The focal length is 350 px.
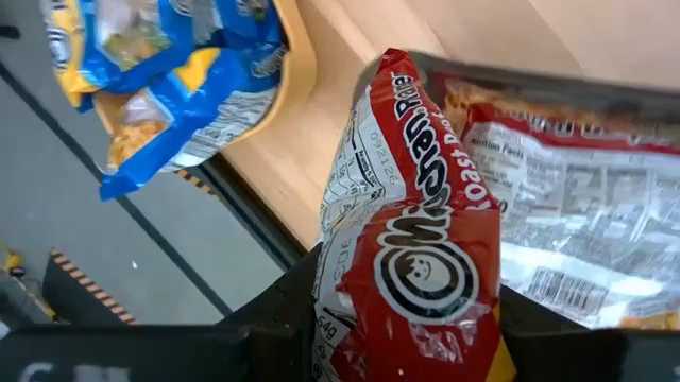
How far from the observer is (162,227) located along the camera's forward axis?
1.633 metres

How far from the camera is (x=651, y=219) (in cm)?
14.2

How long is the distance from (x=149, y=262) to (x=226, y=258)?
52.0 centimetres

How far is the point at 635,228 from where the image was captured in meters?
0.143

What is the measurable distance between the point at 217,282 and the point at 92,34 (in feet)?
5.224

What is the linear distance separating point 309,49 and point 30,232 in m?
2.658

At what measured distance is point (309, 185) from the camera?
28.6cm

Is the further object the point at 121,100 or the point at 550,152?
the point at 121,100

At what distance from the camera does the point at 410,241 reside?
0.068 meters

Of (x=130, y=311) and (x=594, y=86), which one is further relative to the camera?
(x=130, y=311)

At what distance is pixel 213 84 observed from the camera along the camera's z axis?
15.5 cm

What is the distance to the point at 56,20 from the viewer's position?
0.638ft

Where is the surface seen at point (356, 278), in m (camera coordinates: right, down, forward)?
(0.003, 0.016, 0.065)

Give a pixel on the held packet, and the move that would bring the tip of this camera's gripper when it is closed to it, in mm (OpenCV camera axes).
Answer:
(425,256), offset (5, -7, -45)

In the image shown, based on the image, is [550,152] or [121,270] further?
[121,270]

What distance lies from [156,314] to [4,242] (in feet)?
4.091

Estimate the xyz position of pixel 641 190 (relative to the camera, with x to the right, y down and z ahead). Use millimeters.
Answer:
(125, -2, 143)

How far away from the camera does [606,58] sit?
0.194 metres
